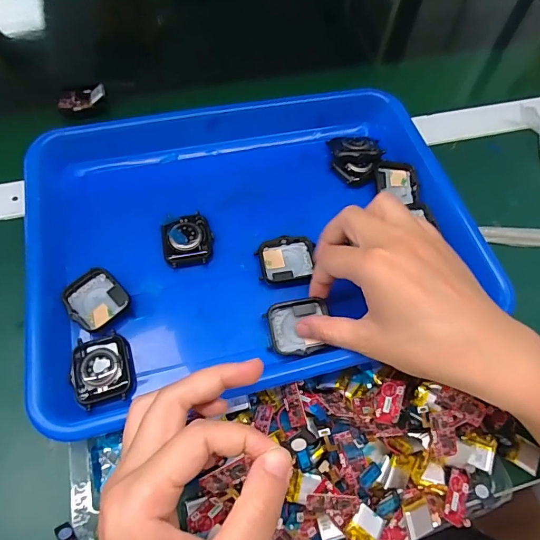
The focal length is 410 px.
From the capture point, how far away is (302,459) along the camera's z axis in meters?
0.240

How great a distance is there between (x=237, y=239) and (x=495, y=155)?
27.6 centimetres

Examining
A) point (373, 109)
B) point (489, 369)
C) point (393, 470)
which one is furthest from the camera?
point (373, 109)

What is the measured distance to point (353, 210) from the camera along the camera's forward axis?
0.268m

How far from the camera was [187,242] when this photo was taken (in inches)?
12.16

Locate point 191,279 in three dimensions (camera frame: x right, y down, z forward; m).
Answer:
(-0.059, 0.007, 0.306)

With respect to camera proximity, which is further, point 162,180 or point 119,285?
point 162,180

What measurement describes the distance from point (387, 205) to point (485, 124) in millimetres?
266

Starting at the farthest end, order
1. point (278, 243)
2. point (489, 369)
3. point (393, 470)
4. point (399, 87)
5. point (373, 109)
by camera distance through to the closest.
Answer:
point (399, 87) > point (373, 109) > point (278, 243) > point (393, 470) > point (489, 369)

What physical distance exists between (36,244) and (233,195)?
0.151 m

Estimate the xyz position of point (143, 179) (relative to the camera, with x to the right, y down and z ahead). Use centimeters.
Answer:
(-10.7, -7.7, 34.7)

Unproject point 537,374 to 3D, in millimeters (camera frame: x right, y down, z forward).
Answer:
(140, 55, 216)

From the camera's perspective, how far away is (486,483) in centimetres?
26.1

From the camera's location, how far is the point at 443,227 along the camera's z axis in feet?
1.083

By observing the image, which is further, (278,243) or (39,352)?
(278,243)

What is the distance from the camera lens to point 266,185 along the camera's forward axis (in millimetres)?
352

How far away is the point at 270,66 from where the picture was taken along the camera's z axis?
5.502 feet

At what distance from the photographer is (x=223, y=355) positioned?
0.953ft

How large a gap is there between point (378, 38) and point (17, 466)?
201.7 centimetres

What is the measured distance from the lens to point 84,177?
336mm

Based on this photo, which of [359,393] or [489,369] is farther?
[359,393]

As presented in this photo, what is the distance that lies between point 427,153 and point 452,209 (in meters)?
0.059

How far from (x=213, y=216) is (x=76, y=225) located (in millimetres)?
103
